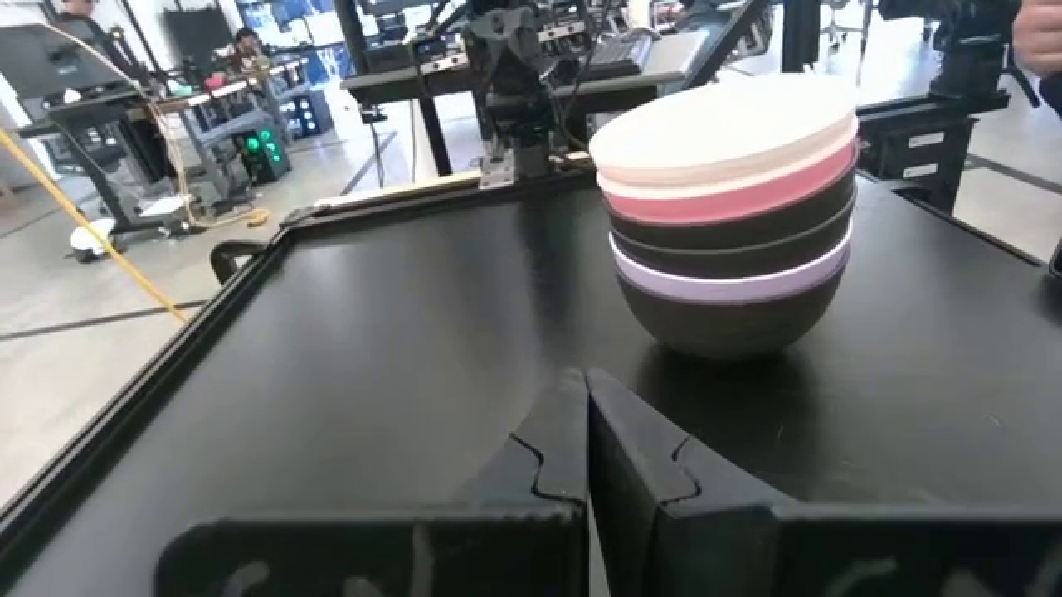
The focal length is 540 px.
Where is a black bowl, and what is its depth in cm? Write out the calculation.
Position in the image: (720, 332)
Endpoints: (638, 318), (825, 309)
Size in the image = √((825 − 638)² + (318 − 309)²) = 187 px
Real size ≈ 11.2 cm
Depth = focal length × real size ÷ size in the image = 540 × 11.2 ÷ 187 = 32.3 cm
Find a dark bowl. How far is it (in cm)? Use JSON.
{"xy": [747, 262], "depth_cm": 29.0}
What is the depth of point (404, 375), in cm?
43.4
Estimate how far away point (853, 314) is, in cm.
39.4
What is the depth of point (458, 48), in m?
0.564
